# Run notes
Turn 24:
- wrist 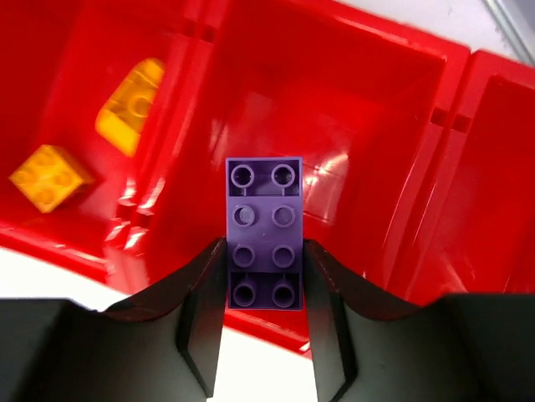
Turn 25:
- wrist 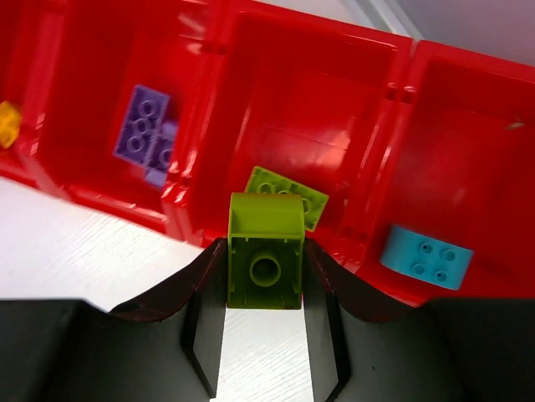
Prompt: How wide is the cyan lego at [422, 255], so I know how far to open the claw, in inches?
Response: about 1.2 inches

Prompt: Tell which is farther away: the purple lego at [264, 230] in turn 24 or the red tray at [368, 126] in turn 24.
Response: the red tray

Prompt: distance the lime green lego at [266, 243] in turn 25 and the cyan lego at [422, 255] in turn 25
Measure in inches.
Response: about 5.9 inches

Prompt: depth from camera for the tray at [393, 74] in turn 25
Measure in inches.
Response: about 7.6 inches

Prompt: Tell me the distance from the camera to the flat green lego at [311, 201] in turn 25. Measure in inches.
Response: about 10.2 inches

